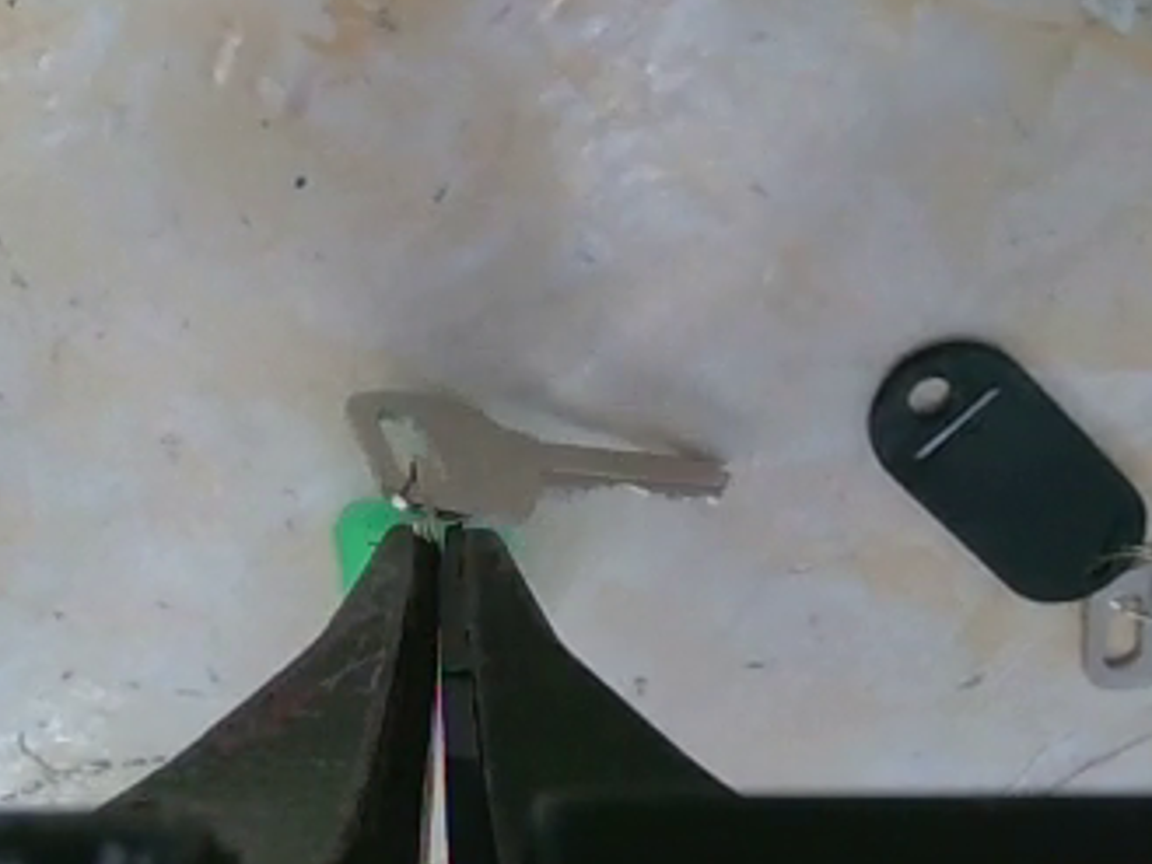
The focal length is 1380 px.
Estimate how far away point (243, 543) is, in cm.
18.5
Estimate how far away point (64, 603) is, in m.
0.187
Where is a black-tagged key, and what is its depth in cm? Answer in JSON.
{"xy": [968, 435], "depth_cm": 18.4}
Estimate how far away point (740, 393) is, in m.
0.180
